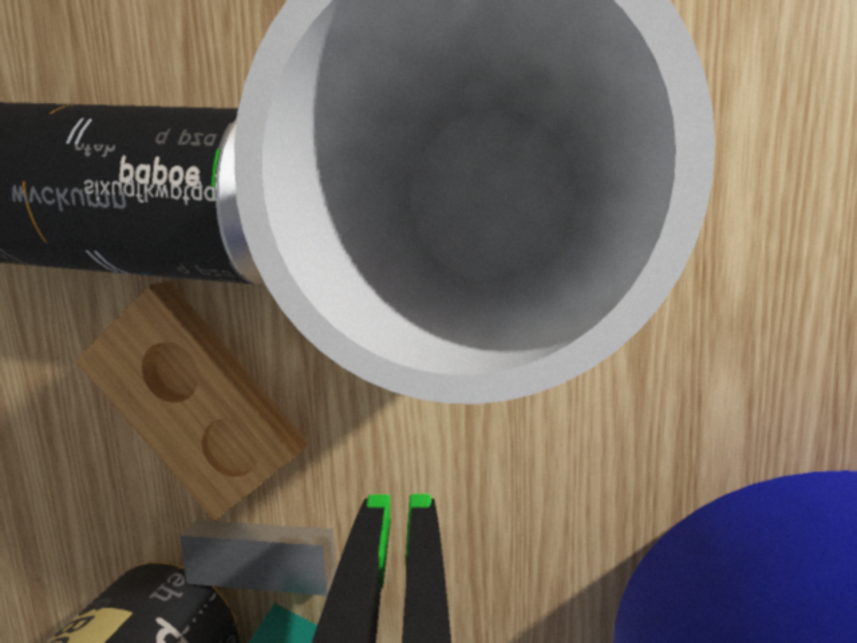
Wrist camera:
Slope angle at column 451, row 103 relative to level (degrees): 86°
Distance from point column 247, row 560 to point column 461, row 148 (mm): 180 mm
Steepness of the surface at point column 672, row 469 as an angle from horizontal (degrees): 0°
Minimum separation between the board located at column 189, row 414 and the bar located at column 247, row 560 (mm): 8 mm
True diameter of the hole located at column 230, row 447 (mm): 24 mm
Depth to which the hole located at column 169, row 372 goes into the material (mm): 8 mm
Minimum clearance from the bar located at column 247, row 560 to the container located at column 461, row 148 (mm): 113 mm
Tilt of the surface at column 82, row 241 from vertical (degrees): 56°
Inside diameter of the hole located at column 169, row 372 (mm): 24 mm
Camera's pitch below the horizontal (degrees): 75°
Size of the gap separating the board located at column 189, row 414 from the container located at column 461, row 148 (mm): 83 mm
